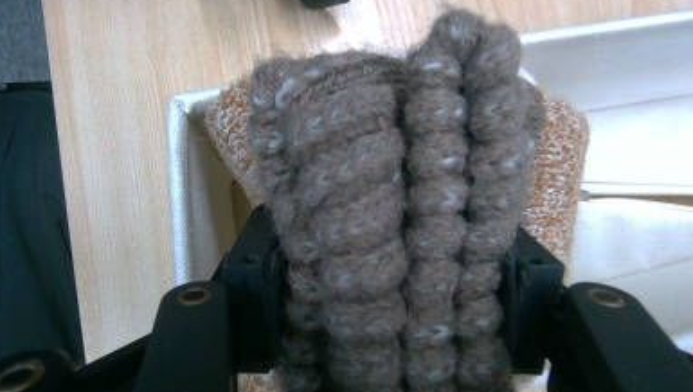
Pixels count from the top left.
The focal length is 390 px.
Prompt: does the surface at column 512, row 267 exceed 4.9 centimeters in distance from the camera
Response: yes

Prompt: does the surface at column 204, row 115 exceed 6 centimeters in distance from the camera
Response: yes

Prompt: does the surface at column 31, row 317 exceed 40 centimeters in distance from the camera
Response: no

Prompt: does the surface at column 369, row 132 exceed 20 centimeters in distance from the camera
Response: no

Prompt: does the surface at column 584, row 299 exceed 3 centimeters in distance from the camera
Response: yes

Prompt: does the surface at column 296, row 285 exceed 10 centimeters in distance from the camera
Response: no

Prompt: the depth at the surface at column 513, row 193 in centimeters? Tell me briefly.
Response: 7.5 centimeters, roughly.

